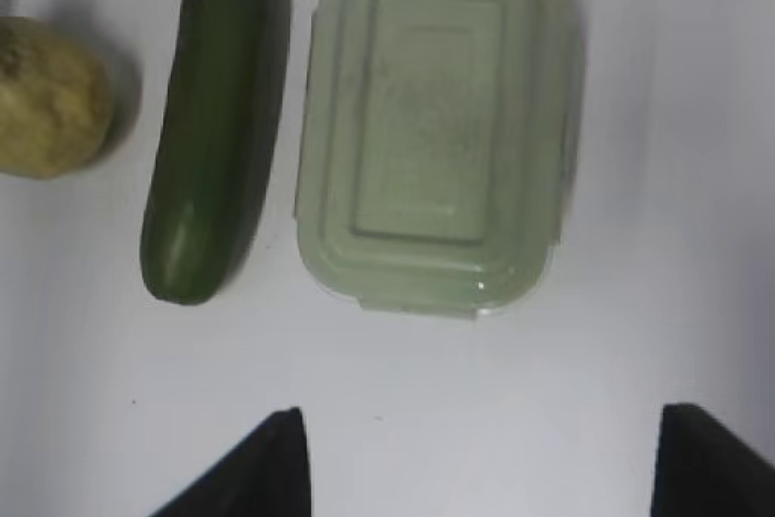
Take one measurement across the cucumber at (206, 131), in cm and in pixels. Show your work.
True span ≈ 4.9 cm
Endpoints: (162, 124), (274, 143)
Span in pixels = √((274 − 162)² + (143 − 124)²) = 114 px
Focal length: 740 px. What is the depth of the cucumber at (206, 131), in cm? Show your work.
Distance = focal length × true span / span in pixels = 740 × 4.9 / 114 = 31.8 cm
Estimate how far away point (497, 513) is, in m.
0.330
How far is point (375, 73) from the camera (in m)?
0.285
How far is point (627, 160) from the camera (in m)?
0.330
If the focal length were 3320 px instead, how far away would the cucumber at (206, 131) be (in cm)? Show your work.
Distance = focal length × true span / span in pixels = 3320 × 4.9 / 114 = 142.7 cm
